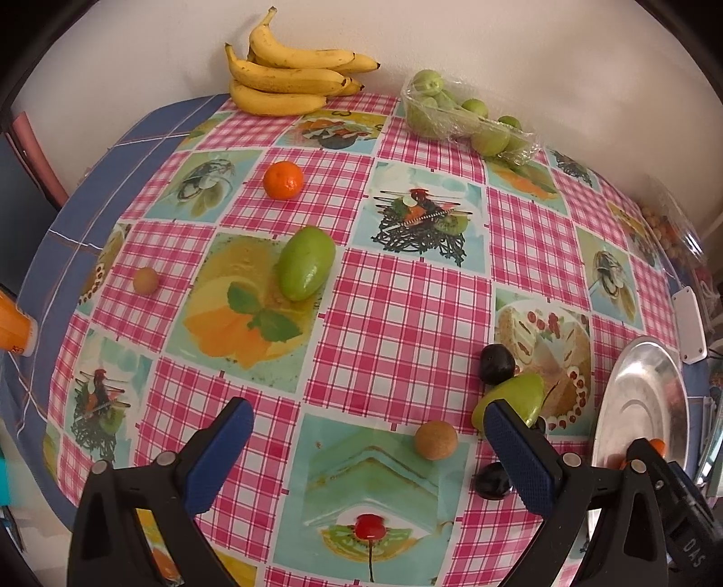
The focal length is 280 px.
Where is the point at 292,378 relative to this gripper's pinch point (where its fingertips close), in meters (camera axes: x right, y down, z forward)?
(-0.049, 0.005, 0.047)

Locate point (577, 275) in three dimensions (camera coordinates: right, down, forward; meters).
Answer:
(0.222, -0.045, 0.228)

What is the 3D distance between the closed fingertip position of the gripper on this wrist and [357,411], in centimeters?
4.9

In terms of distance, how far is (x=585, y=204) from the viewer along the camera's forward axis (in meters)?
0.28

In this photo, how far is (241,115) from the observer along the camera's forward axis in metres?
0.31

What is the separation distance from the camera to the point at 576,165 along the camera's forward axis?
1.041 feet

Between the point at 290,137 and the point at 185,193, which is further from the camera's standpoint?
the point at 290,137

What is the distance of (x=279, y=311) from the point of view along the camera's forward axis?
19.5cm

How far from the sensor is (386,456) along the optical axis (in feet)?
0.53

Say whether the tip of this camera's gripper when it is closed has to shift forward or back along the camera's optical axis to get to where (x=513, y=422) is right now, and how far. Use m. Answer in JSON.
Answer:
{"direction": "back", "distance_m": 0.047}

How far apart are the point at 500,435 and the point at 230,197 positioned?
290 mm

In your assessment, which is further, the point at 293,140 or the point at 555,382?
the point at 293,140

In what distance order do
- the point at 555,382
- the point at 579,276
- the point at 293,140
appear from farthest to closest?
the point at 293,140
the point at 579,276
the point at 555,382

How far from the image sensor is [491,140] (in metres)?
0.25

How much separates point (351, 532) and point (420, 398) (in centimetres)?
10.2

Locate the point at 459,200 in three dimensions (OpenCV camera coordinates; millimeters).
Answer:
(93, -118, 249)

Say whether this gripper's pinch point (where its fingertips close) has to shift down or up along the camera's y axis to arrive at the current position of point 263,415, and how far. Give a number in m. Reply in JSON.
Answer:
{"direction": "down", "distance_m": 0.030}

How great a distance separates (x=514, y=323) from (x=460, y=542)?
0.17 meters

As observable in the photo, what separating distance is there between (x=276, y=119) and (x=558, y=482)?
17.40 inches

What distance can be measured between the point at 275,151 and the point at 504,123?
0.31 metres

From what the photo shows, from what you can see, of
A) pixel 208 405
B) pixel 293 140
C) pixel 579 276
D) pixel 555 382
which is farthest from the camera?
pixel 293 140

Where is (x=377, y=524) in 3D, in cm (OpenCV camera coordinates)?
(0.7, 13.2, 14.2)

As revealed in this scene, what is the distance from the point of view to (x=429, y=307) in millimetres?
202

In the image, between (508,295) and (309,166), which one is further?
(309,166)

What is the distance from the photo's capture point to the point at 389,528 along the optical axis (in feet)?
0.46

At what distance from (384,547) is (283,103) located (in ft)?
1.57

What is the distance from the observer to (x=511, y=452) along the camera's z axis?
0.258ft
